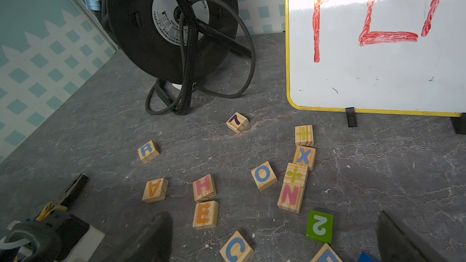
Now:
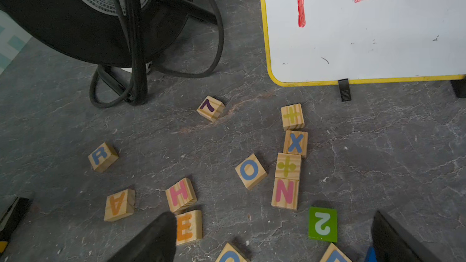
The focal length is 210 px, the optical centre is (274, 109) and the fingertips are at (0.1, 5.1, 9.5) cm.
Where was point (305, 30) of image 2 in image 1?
[319, 65]
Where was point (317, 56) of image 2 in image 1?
[328, 86]
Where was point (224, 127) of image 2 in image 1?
[246, 139]
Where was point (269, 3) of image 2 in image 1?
[292, 43]
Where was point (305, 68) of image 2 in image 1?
[318, 95]
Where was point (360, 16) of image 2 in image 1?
[364, 57]
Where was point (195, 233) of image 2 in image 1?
[211, 219]
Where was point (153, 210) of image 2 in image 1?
[180, 198]
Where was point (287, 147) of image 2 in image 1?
[297, 159]
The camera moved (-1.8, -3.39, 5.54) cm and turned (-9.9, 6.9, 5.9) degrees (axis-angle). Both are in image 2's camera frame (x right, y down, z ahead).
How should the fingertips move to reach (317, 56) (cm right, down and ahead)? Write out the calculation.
Match in image 1: (328, 86)
Lens distortion: small
Without the rotation = (328, 86) rotated by (9.9, -6.9, -5.9) degrees = (299, 45)
Disparity in x = 299 − 317 = -18 px
Pixels from centre = 299 − 274 = 25 px
Depth = (focal length × move right − pixels from centre × move ahead) / disparity = (210 × (-1.8) − 25 × 5.54) / (-18) = (-378 − 138.5) / (-18) = -516.5 / (-18) = 28.7 cm
Right of the camera ≈ 5.8 cm
Down from the camera ≈ -6.8 cm
From the fingertips = (right, down, depth) − fingertips = (5.8, -6.8, 28.7) − (0.1, 5.1, 9.5) = (5.7, -11.9, 19.2) cm
Between the fingers? no
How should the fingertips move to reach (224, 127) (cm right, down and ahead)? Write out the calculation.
Match in image 1: (246, 139)
Lens distortion: small, but non-square pixels can throw off triangulation
Estimated depth ≈ 32.1 cm
Right of the camera ≈ -7.7 cm
Down from the camera ≈ 2.6 cm
From the fingertips = (right, down, depth) − fingertips = (-7.7, 2.6, 32.1) − (0.1, 5.1, 9.5) = (-7.8, -2.5, 22.6) cm
Between the fingers? no
